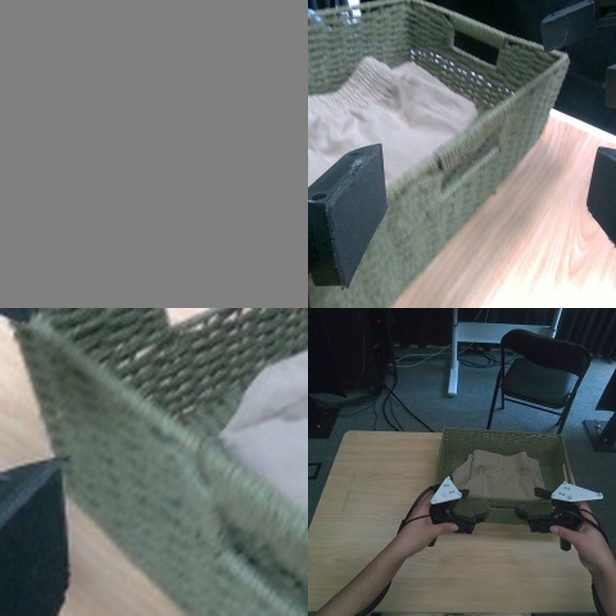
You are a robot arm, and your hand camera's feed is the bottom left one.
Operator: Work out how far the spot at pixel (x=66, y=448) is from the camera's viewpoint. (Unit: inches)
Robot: 12.6 in.
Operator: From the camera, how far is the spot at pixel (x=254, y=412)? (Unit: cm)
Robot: 34.0 cm.
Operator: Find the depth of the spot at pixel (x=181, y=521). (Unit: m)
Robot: 0.235 m.
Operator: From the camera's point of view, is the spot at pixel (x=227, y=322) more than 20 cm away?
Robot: Yep.
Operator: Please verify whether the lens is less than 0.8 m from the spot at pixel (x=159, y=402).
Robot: Yep.
